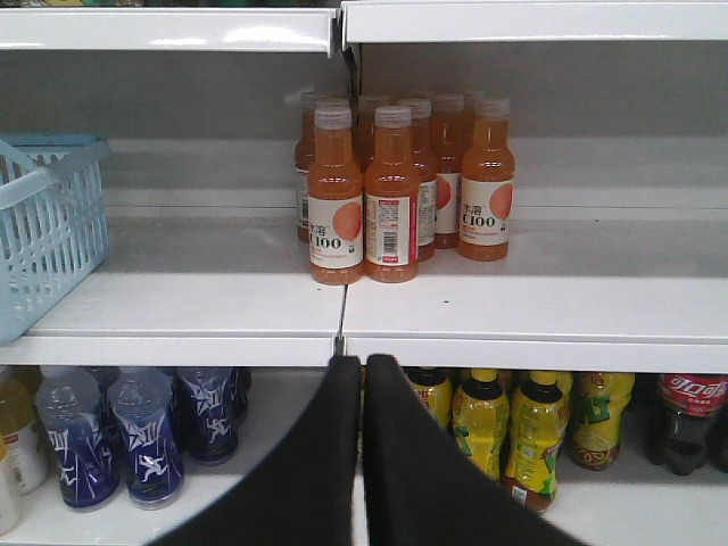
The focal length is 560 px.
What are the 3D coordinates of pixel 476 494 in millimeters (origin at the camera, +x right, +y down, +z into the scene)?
(14, 29, 69)

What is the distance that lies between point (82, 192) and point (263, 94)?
0.954 ft

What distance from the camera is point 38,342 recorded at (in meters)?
0.560

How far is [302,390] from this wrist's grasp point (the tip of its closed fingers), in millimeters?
866

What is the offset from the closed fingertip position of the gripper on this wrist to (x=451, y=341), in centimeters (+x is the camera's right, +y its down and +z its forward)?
(8.7, 5.5, 43.5)

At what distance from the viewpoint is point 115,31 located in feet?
1.461

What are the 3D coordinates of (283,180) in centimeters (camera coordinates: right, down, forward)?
(-12.1, -11.5, 85.6)

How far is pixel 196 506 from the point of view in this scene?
73.6 cm

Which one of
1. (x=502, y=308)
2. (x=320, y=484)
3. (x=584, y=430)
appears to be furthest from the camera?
(x=584, y=430)

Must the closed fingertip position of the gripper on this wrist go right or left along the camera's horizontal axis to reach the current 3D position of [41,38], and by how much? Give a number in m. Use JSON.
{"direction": "left", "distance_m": 0.255}

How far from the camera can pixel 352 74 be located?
782 mm

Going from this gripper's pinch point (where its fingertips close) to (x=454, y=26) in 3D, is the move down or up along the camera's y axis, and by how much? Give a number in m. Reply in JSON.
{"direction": "up", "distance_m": 0.207}

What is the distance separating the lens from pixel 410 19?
0.435 m

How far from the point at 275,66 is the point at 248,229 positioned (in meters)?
0.234

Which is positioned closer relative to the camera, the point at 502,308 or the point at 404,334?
the point at 404,334

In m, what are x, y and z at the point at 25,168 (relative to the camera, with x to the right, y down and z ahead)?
(-0.320, -0.083, 0.537)

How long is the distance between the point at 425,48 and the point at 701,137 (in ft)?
1.372

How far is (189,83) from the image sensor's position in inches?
31.70

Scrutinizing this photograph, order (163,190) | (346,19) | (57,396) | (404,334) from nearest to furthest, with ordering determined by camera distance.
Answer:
(346,19), (404,334), (57,396), (163,190)

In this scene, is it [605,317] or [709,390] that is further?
[709,390]

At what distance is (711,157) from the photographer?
0.825m

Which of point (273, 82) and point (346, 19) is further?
point (273, 82)

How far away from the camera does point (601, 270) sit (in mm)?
694

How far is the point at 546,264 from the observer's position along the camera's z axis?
71.0 cm

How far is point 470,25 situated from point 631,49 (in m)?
0.450

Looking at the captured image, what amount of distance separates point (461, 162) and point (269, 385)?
1.683ft

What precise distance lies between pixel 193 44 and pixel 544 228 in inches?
22.20
